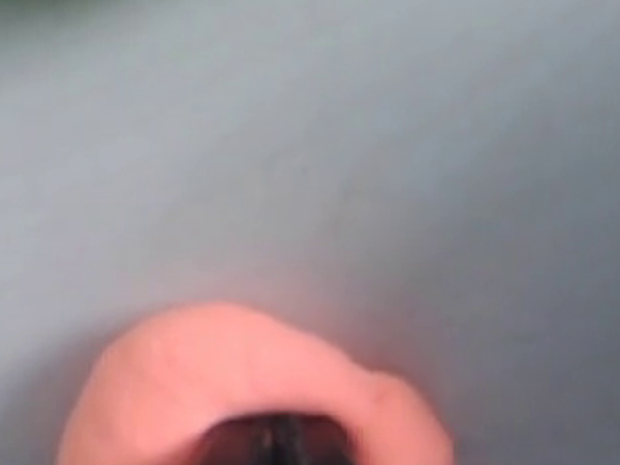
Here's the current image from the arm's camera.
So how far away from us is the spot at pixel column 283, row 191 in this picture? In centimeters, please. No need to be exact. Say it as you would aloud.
twelve centimetres
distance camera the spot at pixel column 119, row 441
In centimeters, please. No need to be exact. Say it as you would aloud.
eleven centimetres
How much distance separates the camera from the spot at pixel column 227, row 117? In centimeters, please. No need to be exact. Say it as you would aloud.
twelve centimetres
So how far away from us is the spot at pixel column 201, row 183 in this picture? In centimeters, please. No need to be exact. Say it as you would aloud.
twelve centimetres
